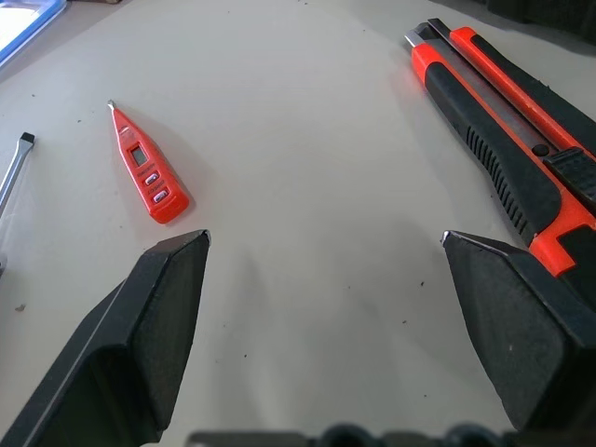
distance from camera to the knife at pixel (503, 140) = 12 cm
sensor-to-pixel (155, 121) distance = 18 cm
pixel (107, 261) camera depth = 15 cm
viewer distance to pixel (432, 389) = 9 cm
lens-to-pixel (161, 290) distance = 7 cm
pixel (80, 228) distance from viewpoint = 16 cm
